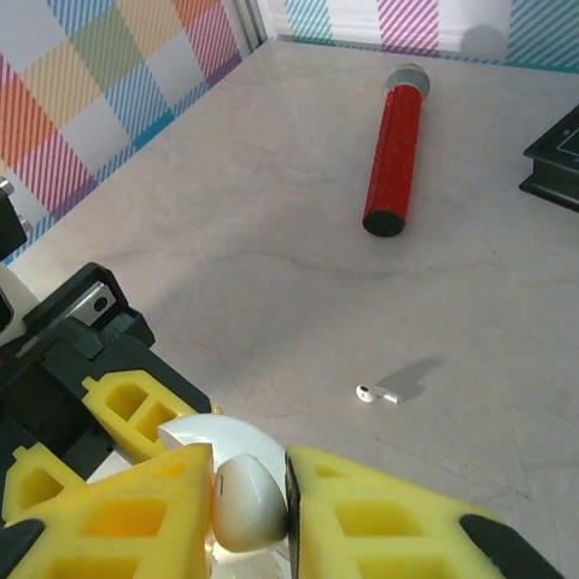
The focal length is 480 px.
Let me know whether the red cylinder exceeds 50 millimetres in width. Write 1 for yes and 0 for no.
0
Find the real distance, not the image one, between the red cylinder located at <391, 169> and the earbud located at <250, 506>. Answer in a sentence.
It's about 431 millimetres.
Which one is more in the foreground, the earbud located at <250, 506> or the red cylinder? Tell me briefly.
Going with the earbud.
